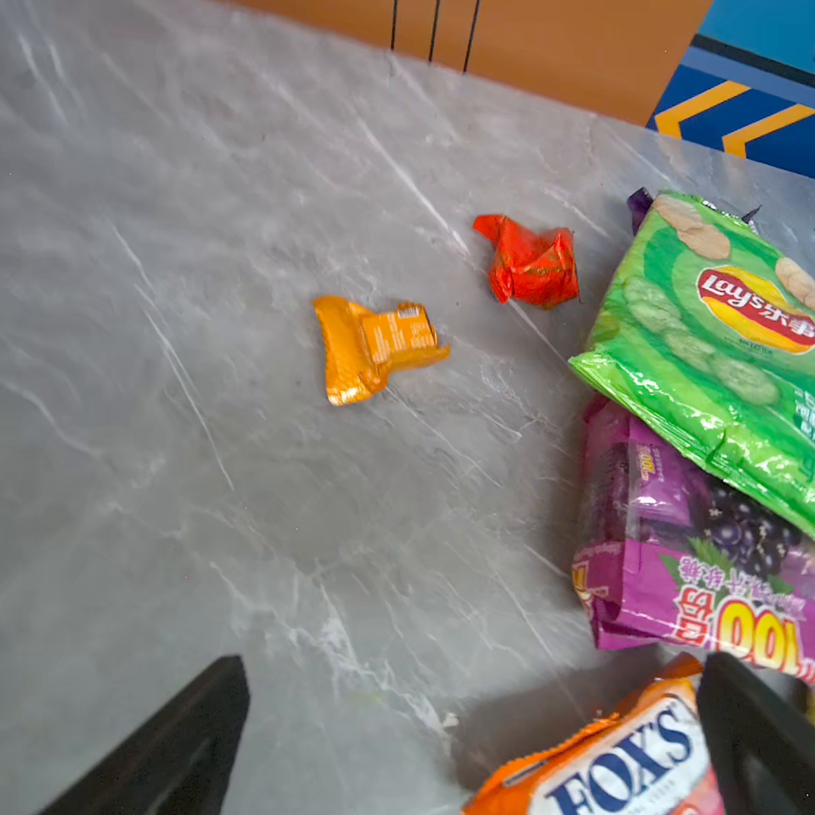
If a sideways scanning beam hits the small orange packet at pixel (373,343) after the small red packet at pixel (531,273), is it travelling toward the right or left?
left
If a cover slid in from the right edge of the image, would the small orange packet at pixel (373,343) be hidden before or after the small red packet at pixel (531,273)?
after
